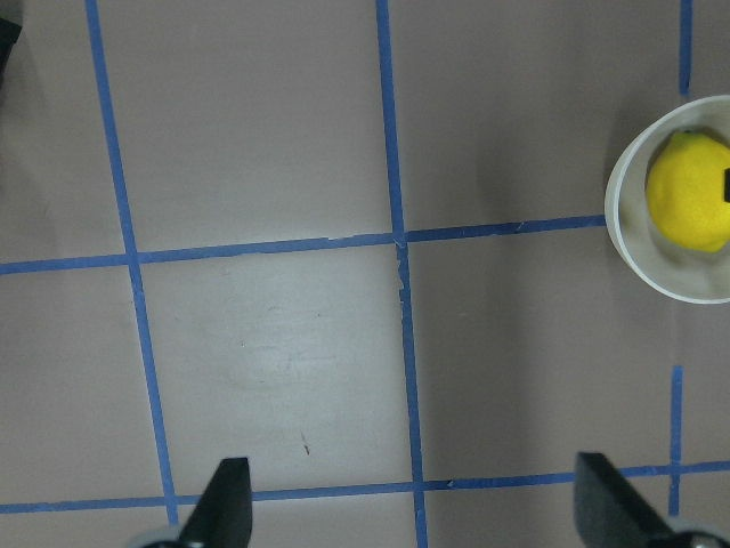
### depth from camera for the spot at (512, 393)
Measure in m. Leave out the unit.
0.486

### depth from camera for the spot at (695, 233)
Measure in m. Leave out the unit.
0.400

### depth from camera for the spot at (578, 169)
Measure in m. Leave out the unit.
0.449

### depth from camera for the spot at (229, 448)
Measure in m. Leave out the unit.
0.505

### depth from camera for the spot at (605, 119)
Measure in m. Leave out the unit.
0.441

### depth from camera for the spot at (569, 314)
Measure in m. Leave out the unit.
0.471

